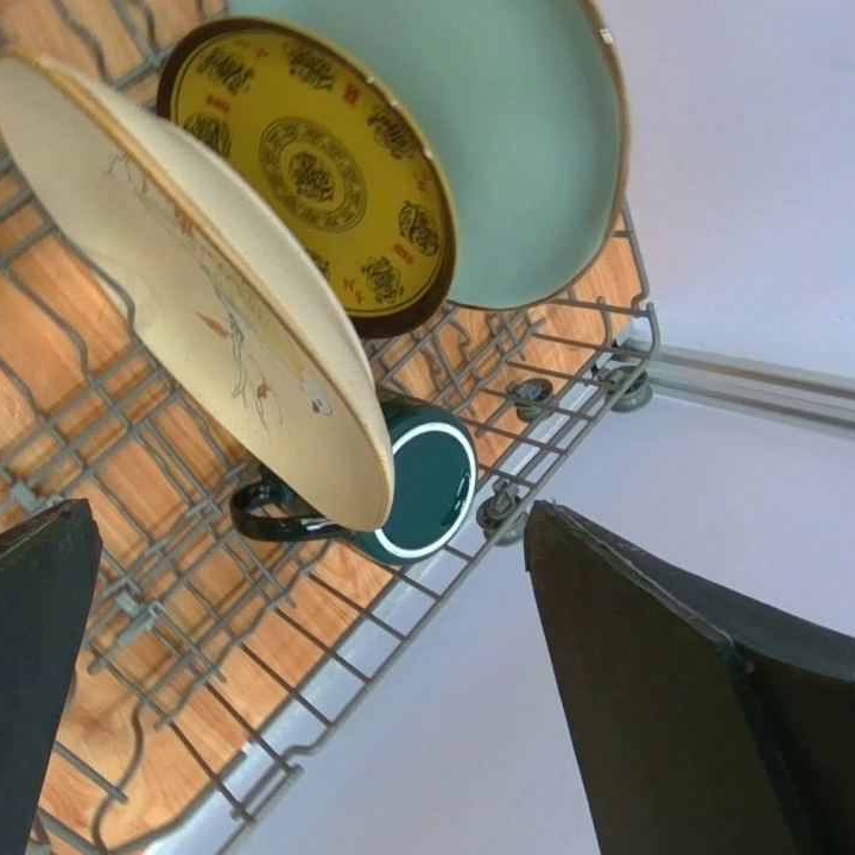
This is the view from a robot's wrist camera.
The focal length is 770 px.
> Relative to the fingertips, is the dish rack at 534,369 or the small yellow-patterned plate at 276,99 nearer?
The small yellow-patterned plate
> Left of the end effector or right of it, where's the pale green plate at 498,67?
Right
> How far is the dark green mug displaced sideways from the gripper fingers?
5cm to the right
